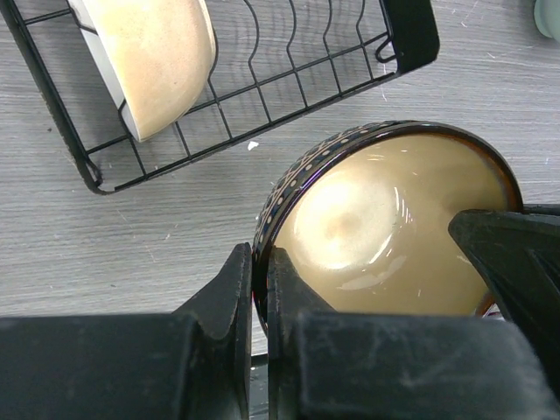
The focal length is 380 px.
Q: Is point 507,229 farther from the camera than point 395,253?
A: no
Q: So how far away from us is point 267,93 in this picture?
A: ~323 millimeters
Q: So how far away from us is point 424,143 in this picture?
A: ~157 millimeters
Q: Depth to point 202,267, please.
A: ~321 millimeters
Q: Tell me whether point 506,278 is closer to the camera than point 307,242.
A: yes
